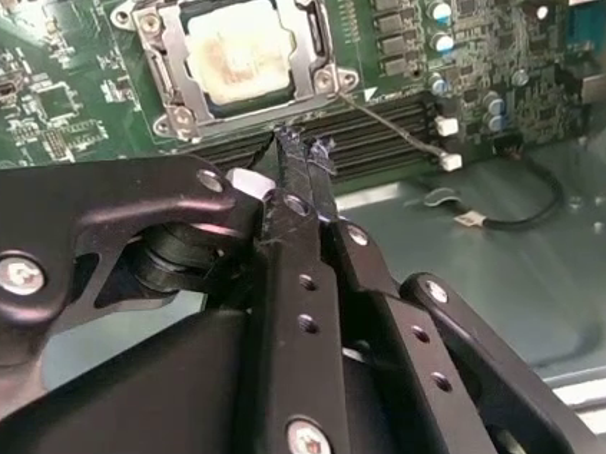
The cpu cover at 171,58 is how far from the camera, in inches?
It's roughly 9.8in from the lens.
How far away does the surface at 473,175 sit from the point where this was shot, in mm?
Close to 301mm.
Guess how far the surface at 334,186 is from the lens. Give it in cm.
Depth: 30.5cm.
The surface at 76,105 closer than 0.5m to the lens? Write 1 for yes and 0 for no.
1
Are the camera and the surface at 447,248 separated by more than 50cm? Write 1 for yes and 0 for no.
0
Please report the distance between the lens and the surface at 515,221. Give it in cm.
About 26.3cm.
